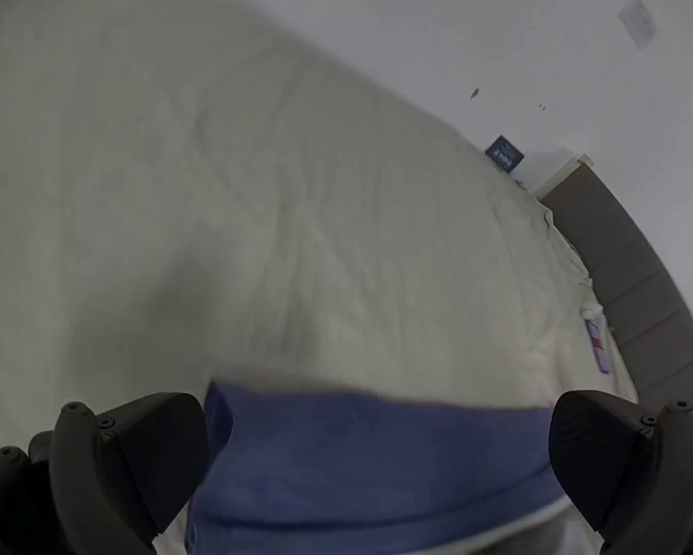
Measured in 3D, the distance from the surface at column 558, row 446 to the surface at column 627, row 221 is 1212 mm.
The depth at the surface at column 510, row 456 is 311 mm.
A straight line from the surface at column 328, row 220 to the surface at column 385, row 407 would be 216 mm long.
The straight-line distance between the surface at column 544, row 181 and the surface at column 510, row 456 is 1375 mm.
In camera coordinates, the surface at column 558, row 446 has a depth of 71 mm.
The estimated depth of the surface at column 328, row 220 from the camera is 367 mm.
